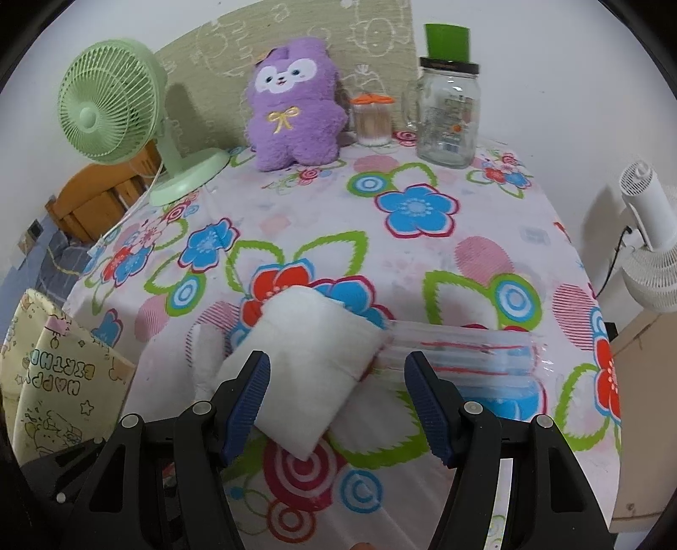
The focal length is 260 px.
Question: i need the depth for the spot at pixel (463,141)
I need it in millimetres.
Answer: 248

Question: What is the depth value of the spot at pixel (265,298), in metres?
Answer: 0.201

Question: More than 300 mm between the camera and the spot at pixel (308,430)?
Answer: No.

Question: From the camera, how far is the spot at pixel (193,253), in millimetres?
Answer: 255

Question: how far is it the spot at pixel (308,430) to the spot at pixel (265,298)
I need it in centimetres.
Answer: 10.9

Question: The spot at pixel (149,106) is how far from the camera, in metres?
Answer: 0.212

